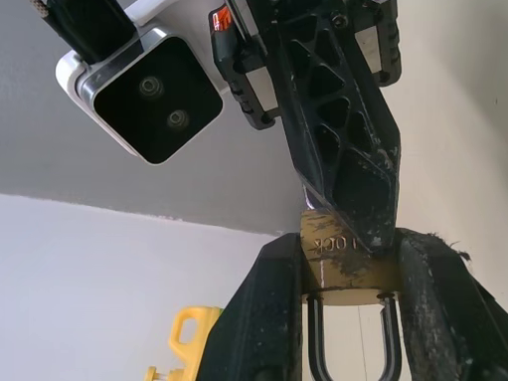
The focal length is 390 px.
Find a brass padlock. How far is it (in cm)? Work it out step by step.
Location: (346, 276)
Edges: (306, 257), (395, 257)
Apparent size = 395 - 306 = 89 px
True size ~ 2.0 cm
Distance = focal length * true size / apparent size = 390 * 2.0 / 89 = 8.8 cm
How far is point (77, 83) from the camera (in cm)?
13.3
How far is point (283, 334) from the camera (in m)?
0.062
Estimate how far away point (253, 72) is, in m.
0.130
